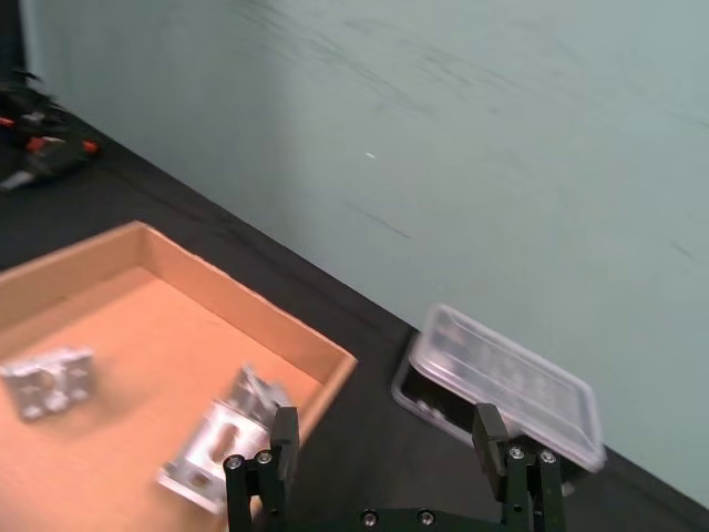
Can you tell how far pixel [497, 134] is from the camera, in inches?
22.9
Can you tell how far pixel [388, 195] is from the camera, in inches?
26.9
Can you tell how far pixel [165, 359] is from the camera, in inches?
11.7
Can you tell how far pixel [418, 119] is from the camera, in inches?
24.3
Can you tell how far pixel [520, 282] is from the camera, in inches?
25.5
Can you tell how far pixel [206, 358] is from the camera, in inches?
12.3
